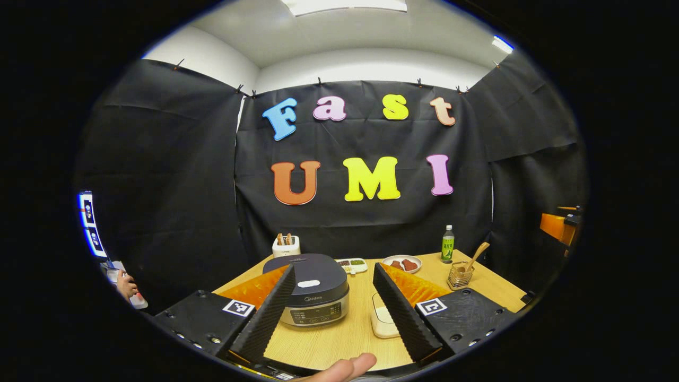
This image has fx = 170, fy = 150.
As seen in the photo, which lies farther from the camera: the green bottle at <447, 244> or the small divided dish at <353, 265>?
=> the small divided dish
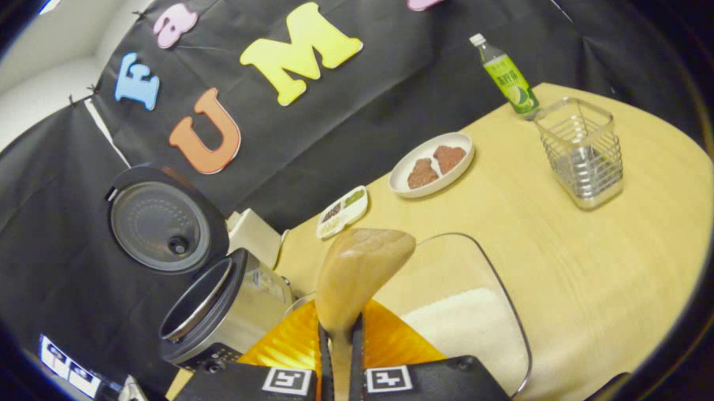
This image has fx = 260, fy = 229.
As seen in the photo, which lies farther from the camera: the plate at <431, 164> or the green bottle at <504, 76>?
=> the plate
